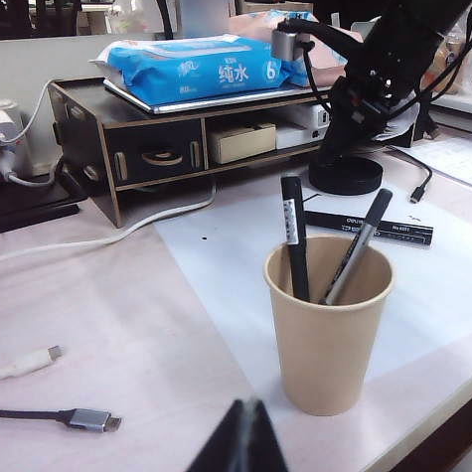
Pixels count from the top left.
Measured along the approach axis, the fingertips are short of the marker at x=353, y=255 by 0.17 m.
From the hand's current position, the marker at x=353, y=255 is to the right.
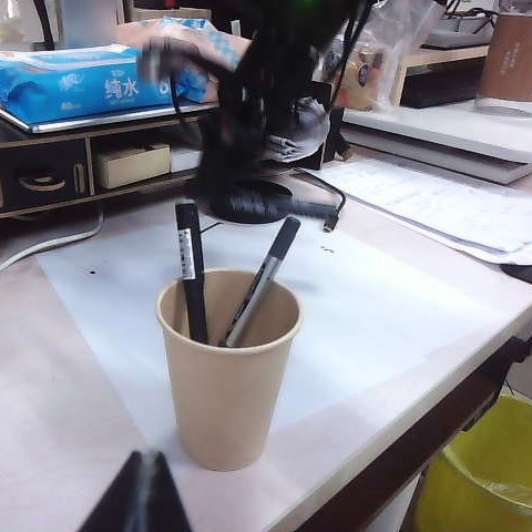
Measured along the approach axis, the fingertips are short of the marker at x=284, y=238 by 0.18 m.
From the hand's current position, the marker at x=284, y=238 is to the right.
